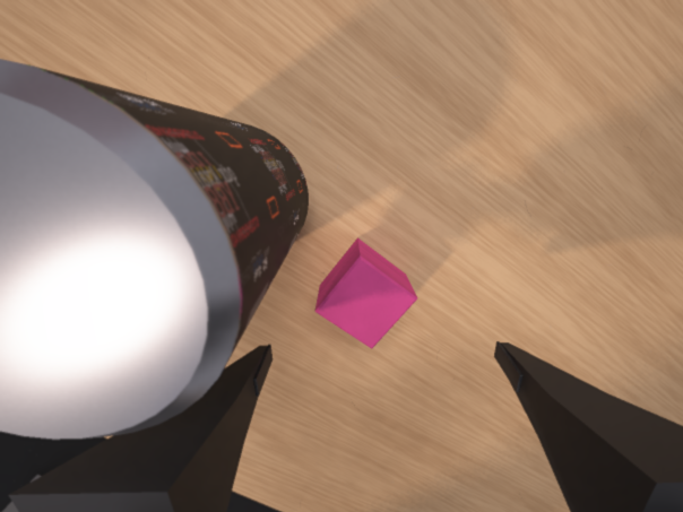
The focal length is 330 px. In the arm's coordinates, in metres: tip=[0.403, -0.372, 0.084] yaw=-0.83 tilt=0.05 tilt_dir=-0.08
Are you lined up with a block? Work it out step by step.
Block: at (364, 294)
Where the gripper would land: (377, 318)
Error right in the picture ≈ -0.007 m
Error up in the picture ≈ 0.013 m
Picture right, in the arm's axes = (cos(yaw), sin(yaw)) = (cos(-0.83), sin(-0.83)) = (0.675, -0.738)
Picture up, in the arm's axes = (-sin(yaw), cos(yaw)) = (0.738, 0.675)
Move = error right * picture right + error up * picture up = -0.007 * (0.675, -0.738) + 0.013 * (0.738, 0.675) = (0.005, 0.014) m
Goal = tip + move = (0.403, -0.372) + (0.005, 0.014) = (0.408, -0.358) m
Distance to move = sqrt(0.005^2 + 0.014^2) = 0.015 m
Lined up (within 0.02 m)? 0.015 < 0.02, so yes
